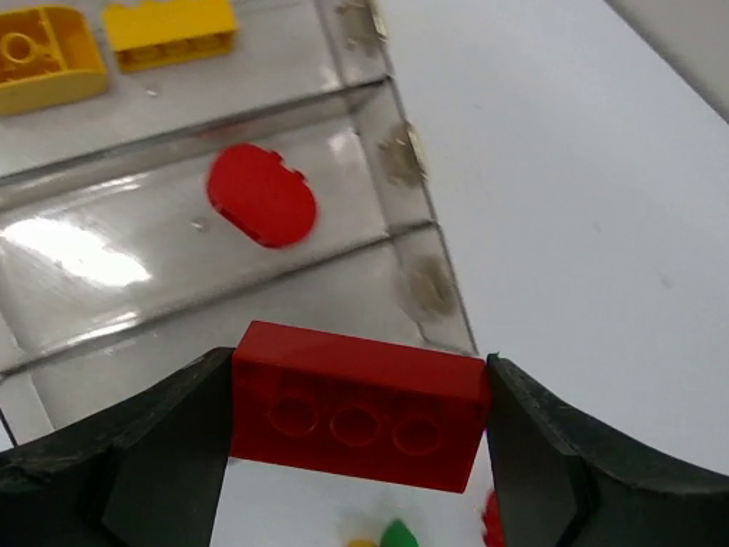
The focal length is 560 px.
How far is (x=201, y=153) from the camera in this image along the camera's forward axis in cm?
32.4

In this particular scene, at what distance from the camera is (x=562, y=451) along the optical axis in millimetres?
81

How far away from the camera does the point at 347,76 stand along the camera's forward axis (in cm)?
34.9

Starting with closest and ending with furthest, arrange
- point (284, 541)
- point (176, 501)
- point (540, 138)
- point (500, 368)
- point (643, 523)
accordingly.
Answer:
point (643, 523)
point (176, 501)
point (500, 368)
point (284, 541)
point (540, 138)

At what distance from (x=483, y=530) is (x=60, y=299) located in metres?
0.311

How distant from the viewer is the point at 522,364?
39.8cm

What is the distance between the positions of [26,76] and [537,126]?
311 mm

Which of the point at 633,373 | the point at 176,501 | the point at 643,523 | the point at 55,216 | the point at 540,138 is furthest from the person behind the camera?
the point at 633,373

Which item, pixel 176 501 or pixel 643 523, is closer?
pixel 643 523

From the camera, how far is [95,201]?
312mm

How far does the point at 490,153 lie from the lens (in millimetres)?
390

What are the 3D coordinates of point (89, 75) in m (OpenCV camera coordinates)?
(-0.132, -0.095, 0.279)

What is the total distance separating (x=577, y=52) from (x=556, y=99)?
0.135ft

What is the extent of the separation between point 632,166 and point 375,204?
0.700 feet

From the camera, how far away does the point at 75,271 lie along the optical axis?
1.011ft

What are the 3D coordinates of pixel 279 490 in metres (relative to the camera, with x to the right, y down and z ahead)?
(-0.052, 0.134, 0.343)

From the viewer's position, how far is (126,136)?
0.317m

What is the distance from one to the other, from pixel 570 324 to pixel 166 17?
325 millimetres

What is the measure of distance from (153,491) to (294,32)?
1.021ft

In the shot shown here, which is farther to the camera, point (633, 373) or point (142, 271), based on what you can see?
point (633, 373)

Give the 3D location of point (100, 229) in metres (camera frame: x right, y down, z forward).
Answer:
(-0.144, -0.024, 0.312)

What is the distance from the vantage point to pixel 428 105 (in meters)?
0.376

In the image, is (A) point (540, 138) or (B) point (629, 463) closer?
(B) point (629, 463)
